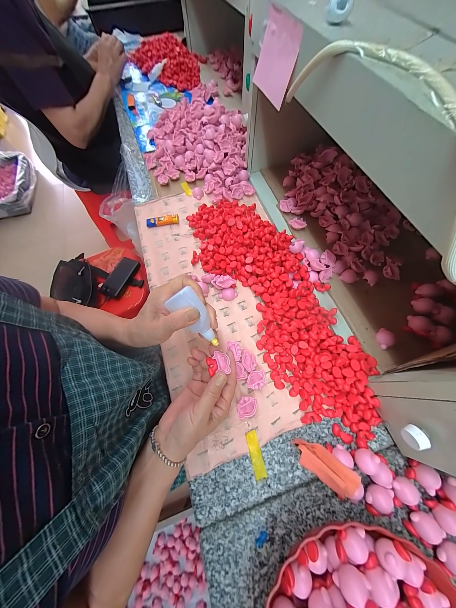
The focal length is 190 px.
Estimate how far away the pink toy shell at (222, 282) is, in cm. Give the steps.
Edges: (211, 282), (235, 282)
Actual size ≈ 4.9 cm
Size in the image = 235 - 211 = 24 px
Distance from the camera = focal length * actual size / size in the image = 190 * 4.9 / 24 = 38.8 cm
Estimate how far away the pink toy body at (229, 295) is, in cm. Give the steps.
Edges: (219, 295), (237, 295)
Actual size ≈ 3.7 cm
Size in the image = 237 - 219 = 18 px
Distance from the camera = focal length * actual size / size in the image = 190 * 3.7 / 18 = 39.1 cm
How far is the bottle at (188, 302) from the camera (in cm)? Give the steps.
Edges: (170, 297), (218, 345)
Actual size ≈ 9.0 cm
Size in the image = sqrt((218 - 170)^2 + (345 - 297)^2) = 68 px
Distance from the camera = focal length * actual size / size in the image = 190 * 9.0 / 68 = 25.1 cm
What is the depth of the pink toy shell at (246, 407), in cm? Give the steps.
Edges: (244, 396), (244, 419)
Actual size ≈ 3.7 cm
Size in the image = 419 - 396 = 23 px
Distance from the camera = focal length * actual size / size in the image = 190 * 3.7 / 23 = 30.6 cm
